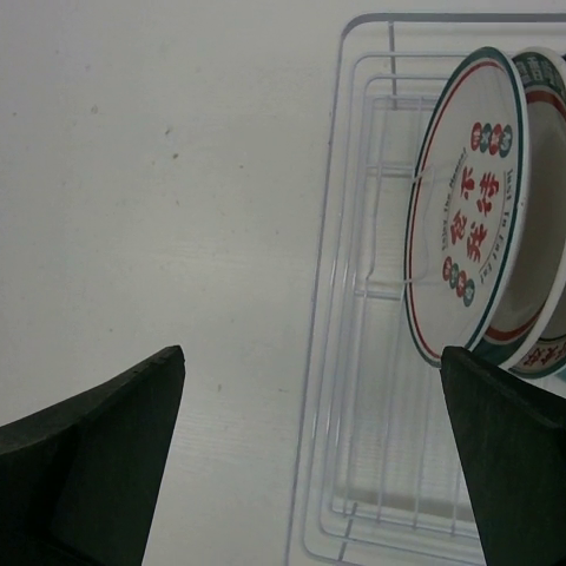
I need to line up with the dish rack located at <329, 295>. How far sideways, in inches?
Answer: Right: 0.6 inches.
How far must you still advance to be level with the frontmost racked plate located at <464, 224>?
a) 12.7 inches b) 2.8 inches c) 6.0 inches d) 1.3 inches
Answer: c
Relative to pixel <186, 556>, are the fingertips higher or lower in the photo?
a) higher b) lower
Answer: a
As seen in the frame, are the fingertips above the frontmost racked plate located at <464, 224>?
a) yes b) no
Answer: b
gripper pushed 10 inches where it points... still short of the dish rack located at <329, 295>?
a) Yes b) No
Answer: b
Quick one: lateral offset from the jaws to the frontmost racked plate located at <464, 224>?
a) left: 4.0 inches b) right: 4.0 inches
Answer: b
